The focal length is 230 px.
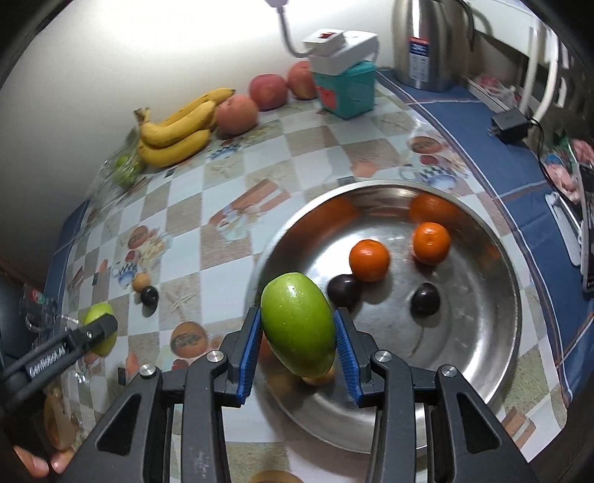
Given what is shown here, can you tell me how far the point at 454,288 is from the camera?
6.67 inches

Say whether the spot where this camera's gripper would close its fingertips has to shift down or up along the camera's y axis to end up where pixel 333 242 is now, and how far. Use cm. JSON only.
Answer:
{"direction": "up", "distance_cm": 4.9}

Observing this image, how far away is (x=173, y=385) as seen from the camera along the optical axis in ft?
0.20

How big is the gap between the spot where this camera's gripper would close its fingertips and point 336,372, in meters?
0.08

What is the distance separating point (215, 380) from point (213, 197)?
265 millimetres

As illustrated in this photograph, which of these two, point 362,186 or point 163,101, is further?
point 163,101

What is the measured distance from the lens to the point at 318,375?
10.7 cm

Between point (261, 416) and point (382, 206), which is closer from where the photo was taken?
point (261, 416)

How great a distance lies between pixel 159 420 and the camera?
48 millimetres

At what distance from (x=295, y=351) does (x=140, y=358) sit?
0.24 m

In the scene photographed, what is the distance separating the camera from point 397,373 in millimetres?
64

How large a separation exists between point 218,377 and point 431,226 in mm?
187

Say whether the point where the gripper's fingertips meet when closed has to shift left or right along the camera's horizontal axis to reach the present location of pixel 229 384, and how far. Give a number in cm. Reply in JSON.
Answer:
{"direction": "left", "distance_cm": 2.3}

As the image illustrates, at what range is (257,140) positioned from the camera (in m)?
0.32

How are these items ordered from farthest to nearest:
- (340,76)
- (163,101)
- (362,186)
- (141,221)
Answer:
(163,101) > (141,221) > (340,76) > (362,186)

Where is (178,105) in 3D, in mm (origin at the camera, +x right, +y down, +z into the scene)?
(-259, -329, 370)

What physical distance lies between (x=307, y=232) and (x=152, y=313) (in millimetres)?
212

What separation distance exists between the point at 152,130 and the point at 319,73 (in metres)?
0.31

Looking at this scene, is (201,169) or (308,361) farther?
(201,169)

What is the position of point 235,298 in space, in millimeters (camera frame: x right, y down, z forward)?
(-60, 43, 218)

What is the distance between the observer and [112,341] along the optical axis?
145 millimetres

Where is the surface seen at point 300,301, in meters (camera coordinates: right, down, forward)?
(0.002, 0.022, 0.105)

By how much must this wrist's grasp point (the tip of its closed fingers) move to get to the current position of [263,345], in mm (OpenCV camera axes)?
(-27, 34, 39)

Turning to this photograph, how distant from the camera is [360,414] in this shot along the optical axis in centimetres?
14.5

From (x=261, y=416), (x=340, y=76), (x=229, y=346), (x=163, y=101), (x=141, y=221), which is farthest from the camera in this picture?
(x=163, y=101)

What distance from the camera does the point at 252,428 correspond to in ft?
0.52

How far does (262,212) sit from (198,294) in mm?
117
